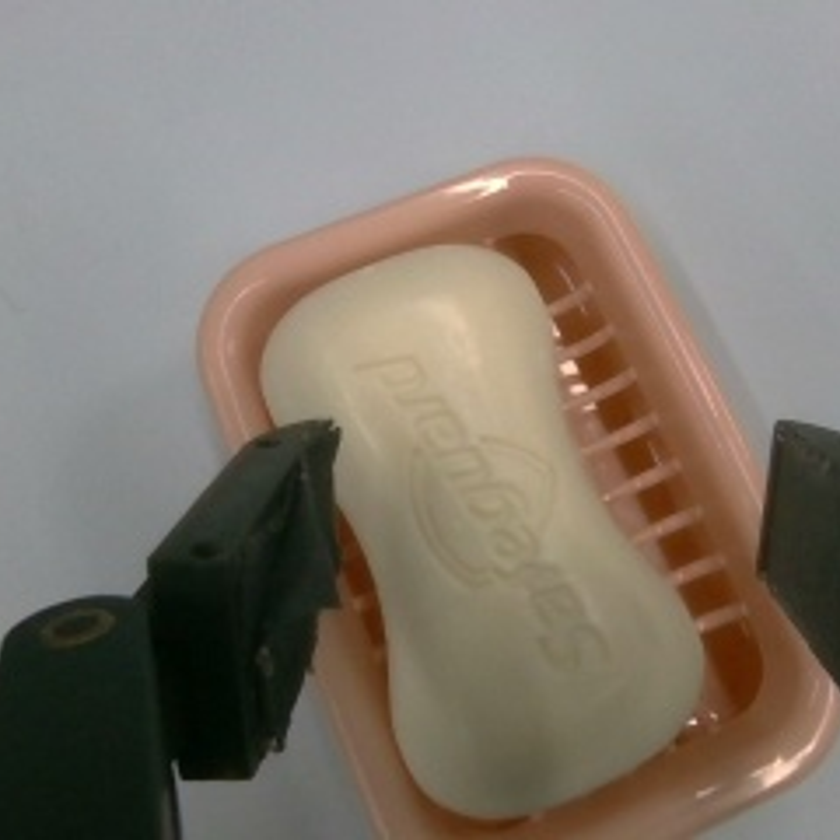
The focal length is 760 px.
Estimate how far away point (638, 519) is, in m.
0.151
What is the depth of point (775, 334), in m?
0.177
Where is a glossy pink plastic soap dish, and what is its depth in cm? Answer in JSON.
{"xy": [652, 299], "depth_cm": 14.5}
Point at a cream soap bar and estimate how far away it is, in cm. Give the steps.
Pixel: (484, 526)
Endpoints: (380, 264), (591, 790)
Span in pixels = √((591 - 380)² + (790 - 264)²) = 567 px
Actual span ≈ 9.4 cm
Distance = focal length × actual span / span in pixels = 760 × 9.4 / 567 = 12.6 cm
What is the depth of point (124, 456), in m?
0.162
